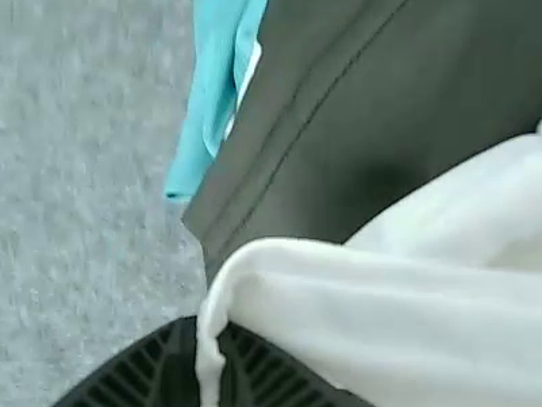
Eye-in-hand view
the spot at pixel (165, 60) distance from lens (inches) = 9.8
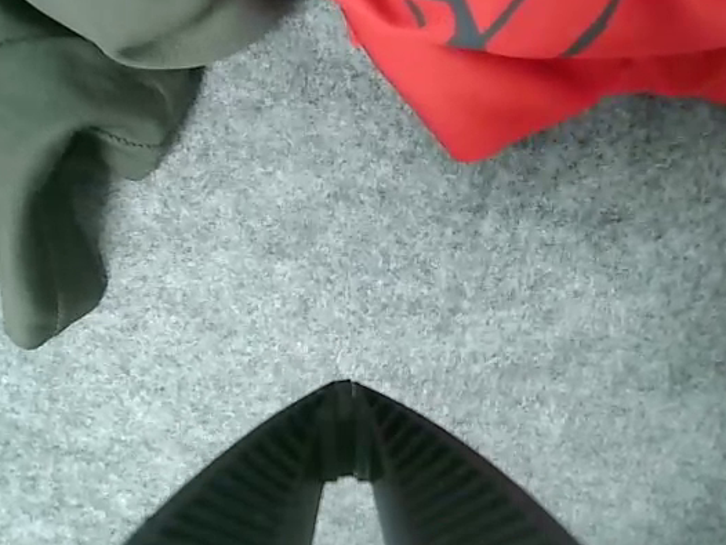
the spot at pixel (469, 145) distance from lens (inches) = 7.3
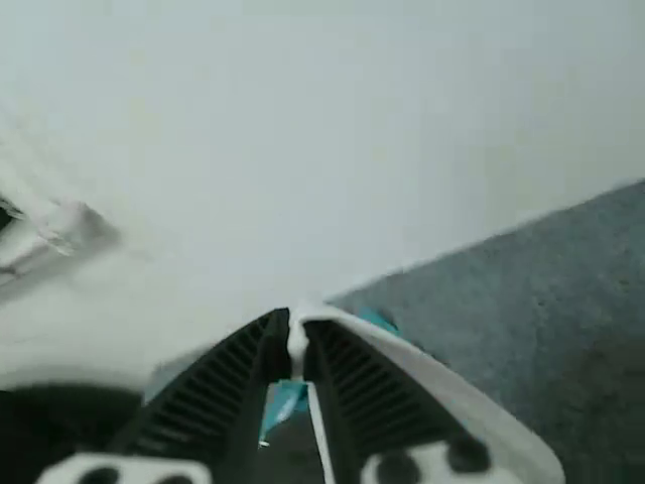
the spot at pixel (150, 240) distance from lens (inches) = 21.1
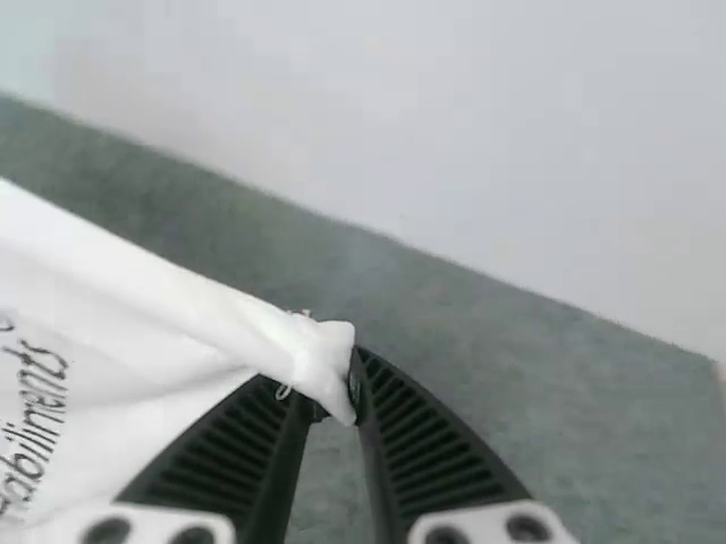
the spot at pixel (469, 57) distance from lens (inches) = 12.7
